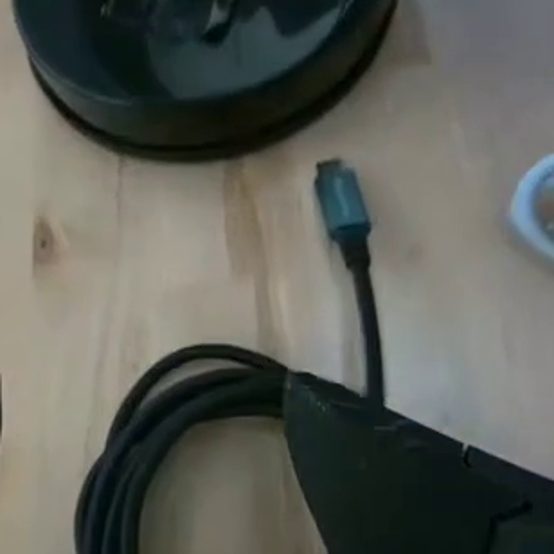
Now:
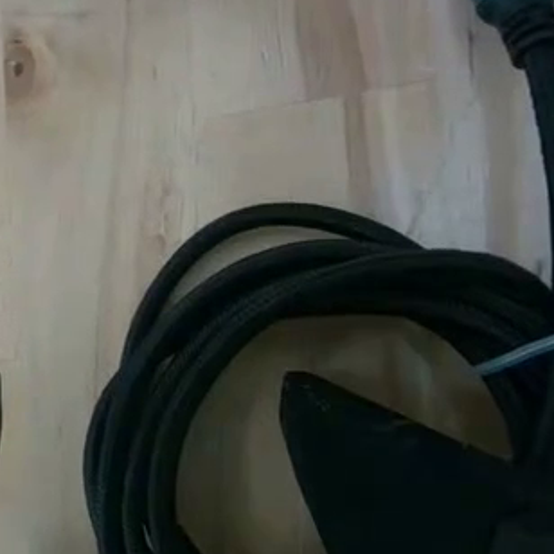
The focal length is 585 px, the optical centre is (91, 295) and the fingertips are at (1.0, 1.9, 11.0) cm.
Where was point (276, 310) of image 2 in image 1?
[210, 408]
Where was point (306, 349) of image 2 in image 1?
[229, 446]
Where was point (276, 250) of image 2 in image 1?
[209, 373]
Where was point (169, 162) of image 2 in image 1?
[142, 314]
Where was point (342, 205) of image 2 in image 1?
[254, 349]
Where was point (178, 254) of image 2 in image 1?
[148, 374]
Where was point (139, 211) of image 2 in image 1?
[121, 345]
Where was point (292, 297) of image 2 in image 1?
[221, 400]
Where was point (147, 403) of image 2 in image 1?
[123, 476]
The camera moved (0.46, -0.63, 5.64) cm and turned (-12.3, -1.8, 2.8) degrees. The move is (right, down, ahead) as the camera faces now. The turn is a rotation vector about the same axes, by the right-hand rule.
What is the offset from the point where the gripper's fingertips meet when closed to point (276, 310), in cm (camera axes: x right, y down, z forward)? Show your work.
Match in image 1: (210, 408)
Lens distortion: small
With the camera's turn undone = (210, 408) rotated by (12.3, 1.8, -2.8) degrees = (229, 275)
Disparity in x = 229 - 276 = -47 px
Pixels from centre = 229 - 91 = 138 px
Depth = (focal length × move right - pixels from centre × move ahead) / disparity = (585 × 0.46 - 138 × 5.64) / (-47) = (269.1 - 778.32) / (-47) = -509.22 / (-47) = 10.8 cm
Right of the camera = (x - centre x) × depth / focal length = (276 - 91) × 10.8 / 585 = 3.4 cm
Down from the camera = (y - centre y) × depth / focal length = (310 - 295) × 10.8 / 585 = 0.3 cm
From the fingertips = (right, down, depth) - fingertips = (3.4, 0.3, 10.8) - (1.0, 1.9, 11.0) = (2.4, -1.6, -0.2) cm
Is that point where the fingertips would close? maybe
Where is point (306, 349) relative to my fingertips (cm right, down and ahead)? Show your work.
Match in image 1: (229, 446)
Lens distortion: small
With the camera's turn undone = (229, 446) rotated by (12.3, 1.8, -2.8) degrees = (248, 311)
Disparity in x = 248 - 306 = -58 px
Pixels from centre = 248 - 91 = 157 px
Depth = (focal length × move right - pixels from centre × move ahead) / disparity = (585 × 0.46 - 157 × 5.64) / (-58) = (269.1 - 885.48) / (-58) = -616.38 / (-58) = 10.6 cm
Right of the camera = (x - centre x) × depth / focal length = (306 - 91) × 10.6 / 585 = 3.9 cm
Down from the camera = (y - centre y) × depth / focal length = (349 - 295) × 10.6 / 585 = 1.0 cm
From the fingertips = (right, down, depth) - fingertips = (3.9, 1.0, 10.6) - (1.0, 1.9, 11.0) = (2.9, -0.9, -0.4) cm
Is that point where the fingertips would close? maybe
